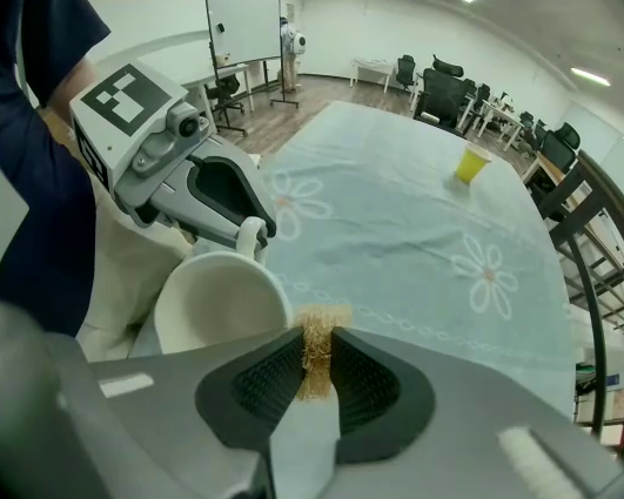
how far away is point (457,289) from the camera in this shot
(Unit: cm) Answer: 21 centimetres.
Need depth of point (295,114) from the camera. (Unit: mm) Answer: 2459 millimetres.
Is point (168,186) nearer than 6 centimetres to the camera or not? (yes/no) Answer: No.
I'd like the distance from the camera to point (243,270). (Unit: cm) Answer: 12 centimetres.
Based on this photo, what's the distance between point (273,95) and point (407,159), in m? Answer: 4.21 metres.
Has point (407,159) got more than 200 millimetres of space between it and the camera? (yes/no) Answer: Yes.
